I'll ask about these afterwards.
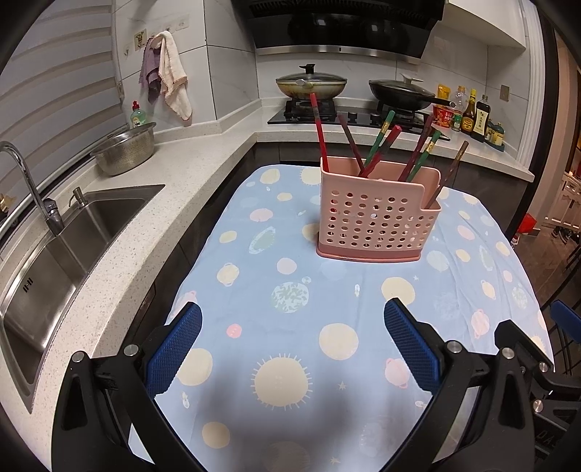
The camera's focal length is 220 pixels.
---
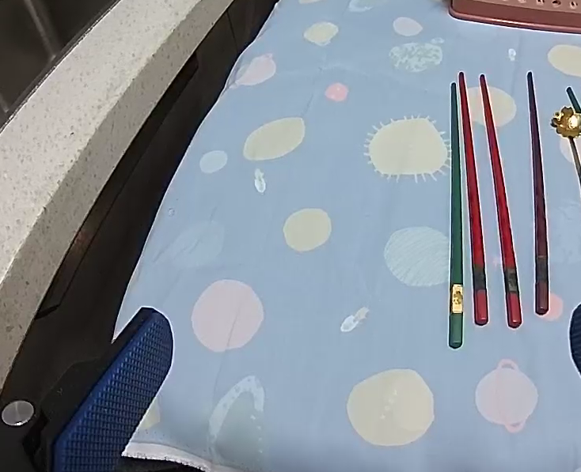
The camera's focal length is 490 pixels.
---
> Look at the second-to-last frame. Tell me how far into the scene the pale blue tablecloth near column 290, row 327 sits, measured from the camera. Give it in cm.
26.8
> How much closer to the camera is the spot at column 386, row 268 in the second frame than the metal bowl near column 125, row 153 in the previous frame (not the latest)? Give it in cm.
23.2
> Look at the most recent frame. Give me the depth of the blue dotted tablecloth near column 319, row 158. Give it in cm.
36.9
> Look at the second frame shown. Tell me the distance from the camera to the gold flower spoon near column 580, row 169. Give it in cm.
32.1
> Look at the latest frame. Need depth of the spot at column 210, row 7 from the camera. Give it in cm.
45.9
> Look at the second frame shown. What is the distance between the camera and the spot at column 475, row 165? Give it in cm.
34.1
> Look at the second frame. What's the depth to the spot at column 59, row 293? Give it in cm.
32.4
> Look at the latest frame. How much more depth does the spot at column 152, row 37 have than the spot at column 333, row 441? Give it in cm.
15.7
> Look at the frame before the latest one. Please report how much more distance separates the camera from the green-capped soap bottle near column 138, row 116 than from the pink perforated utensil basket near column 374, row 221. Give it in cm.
35.9
